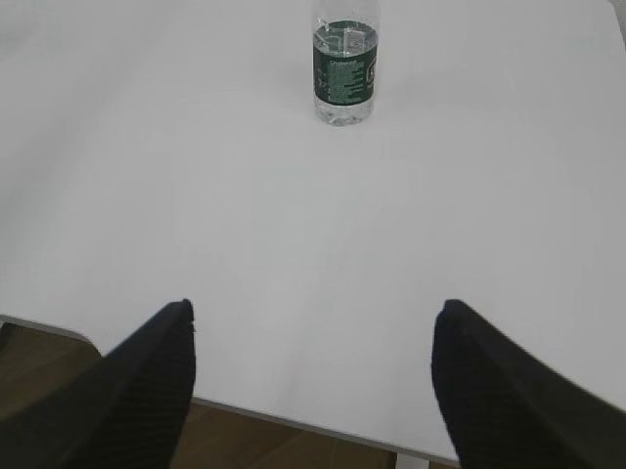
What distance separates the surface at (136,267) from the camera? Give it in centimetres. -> 39.2 cm.
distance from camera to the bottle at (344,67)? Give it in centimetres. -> 43.2 cm.
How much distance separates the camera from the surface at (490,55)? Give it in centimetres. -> 55.2 cm.
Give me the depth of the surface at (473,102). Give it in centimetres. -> 50.4 cm.
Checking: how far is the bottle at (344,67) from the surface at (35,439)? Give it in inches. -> 15.9 in.
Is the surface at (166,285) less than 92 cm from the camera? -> Yes.
